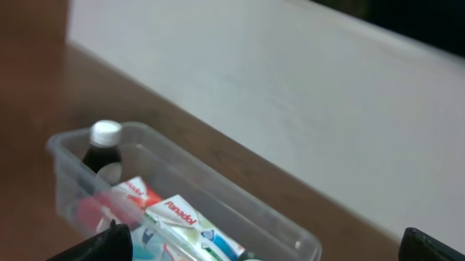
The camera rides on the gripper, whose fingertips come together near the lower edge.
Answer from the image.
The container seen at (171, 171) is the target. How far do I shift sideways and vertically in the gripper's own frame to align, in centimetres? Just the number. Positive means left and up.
13.9, -12.4

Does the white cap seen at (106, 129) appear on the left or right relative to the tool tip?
left

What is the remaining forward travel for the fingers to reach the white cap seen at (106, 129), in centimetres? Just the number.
23.7

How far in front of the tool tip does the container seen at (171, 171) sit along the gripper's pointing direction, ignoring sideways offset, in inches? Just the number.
10.9

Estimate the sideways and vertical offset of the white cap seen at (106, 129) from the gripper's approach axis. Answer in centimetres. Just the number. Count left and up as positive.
19.6, -4.3

